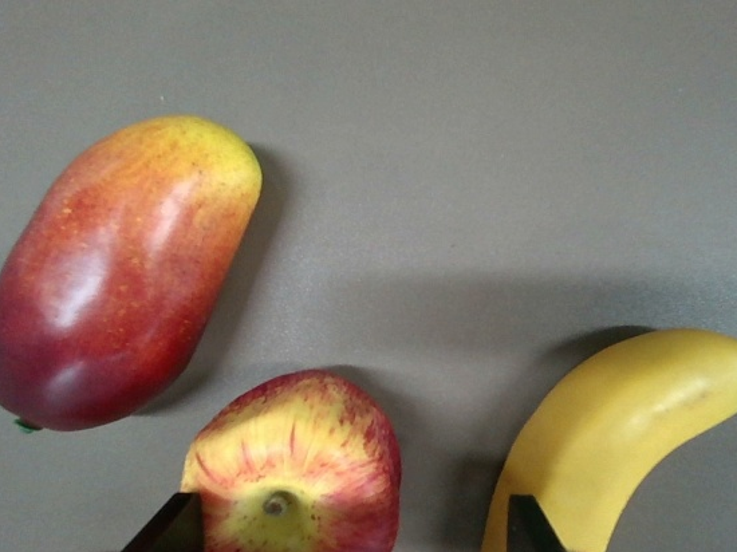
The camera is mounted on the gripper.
<question>If the apple shifted slightly right in the frame, would the horizontal distance between the apple and the banana shrink?</question>
<answer>Yes.</answer>
<question>Ranking the objects by how close they appear to the image's bottom edge, closest first, does the red-yellow mango rank above the banana?</question>
<answer>No.</answer>
<question>If the banana were nudged slightly to the left in the image, would the gap between it and the apple in the photo shrink?</question>
<answer>Yes.</answer>
<question>To slide the red-yellow mango toward the centre of the photo, which side of it should you push on, right or left?</question>
<answer>Left.</answer>
